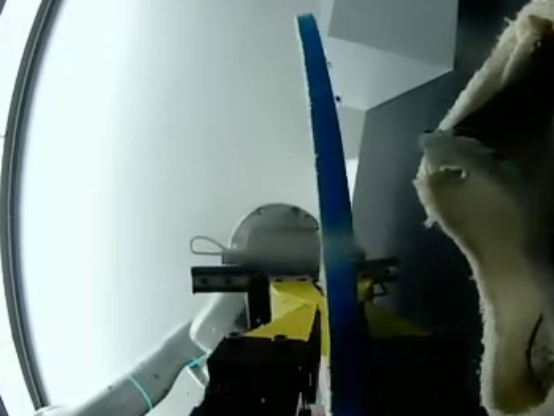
- For point (x=242, y=0) and point (x=457, y=281), whose distance to the camera is larger?
[a] point (x=242, y=0)
[b] point (x=457, y=281)
- a
- distance point (x=457, y=281) and point (x=242, y=0)
[a] 0.75 m
[b] 1.63 m
- b
- Compute the depth of point (x=257, y=38) in camera coordinates.
[a] 1.46 m
[b] 0.44 m
[c] 0.65 m
[d] 0.98 m
- a
- What depth would a depth sensor at the camera report for point (x=157, y=80)?
[a] 2.73 m
[b] 0.46 m
[c] 0.84 m
[d] 1.51 m
- d
